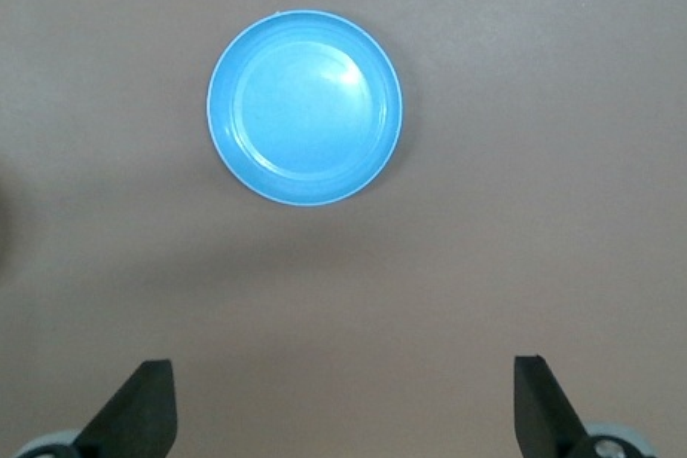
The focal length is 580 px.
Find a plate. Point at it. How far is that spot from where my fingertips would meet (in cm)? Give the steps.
Where the fingertips would meet: at (344, 366), depth ≈ 16.4 cm
Plate: at (305, 94), depth ≈ 59.6 cm
Forward = object depth - fingertip depth = 59.6 - 16.4 = 43.2 cm
Right of the fingertips ≈ -6.9 cm
Down from the fingertips ≈ -12.4 cm
Distance = √(forward² + right² + down²) = √(43.2² + (-6.9)² + (-12.4)²) = 45.5 cm
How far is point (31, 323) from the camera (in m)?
0.63
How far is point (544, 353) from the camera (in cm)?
63.7
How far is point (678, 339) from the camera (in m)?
0.64
